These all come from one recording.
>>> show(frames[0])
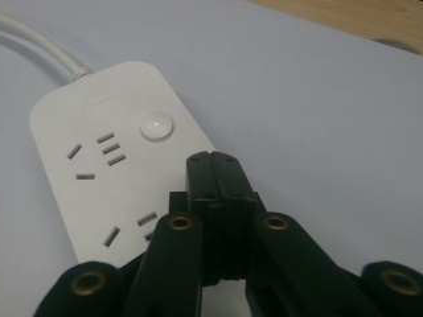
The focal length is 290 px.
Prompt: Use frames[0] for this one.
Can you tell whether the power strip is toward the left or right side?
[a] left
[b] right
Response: a

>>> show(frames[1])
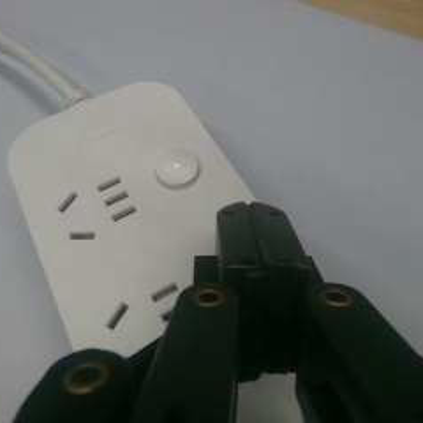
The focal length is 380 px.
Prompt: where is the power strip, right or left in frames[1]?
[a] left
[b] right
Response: a

